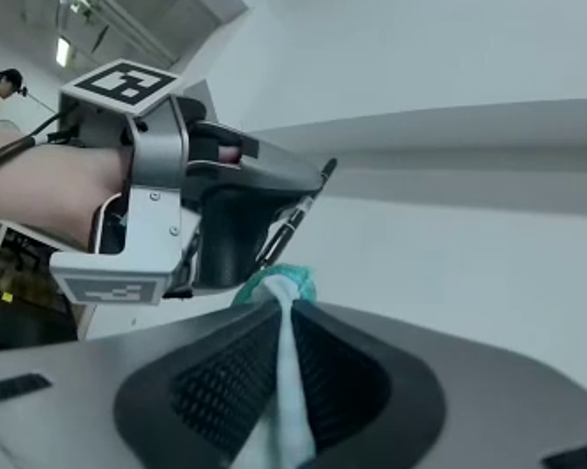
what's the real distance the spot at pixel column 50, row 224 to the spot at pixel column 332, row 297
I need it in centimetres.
approximately 60.1 centimetres
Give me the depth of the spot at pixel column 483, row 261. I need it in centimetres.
approximately 48.6 centimetres
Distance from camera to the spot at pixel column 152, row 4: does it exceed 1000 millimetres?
yes
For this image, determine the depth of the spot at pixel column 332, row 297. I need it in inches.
approximately 26.0 inches
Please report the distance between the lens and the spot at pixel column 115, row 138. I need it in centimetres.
approximately 14.5 centimetres
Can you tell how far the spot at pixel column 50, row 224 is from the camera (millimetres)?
approximately 131 millimetres
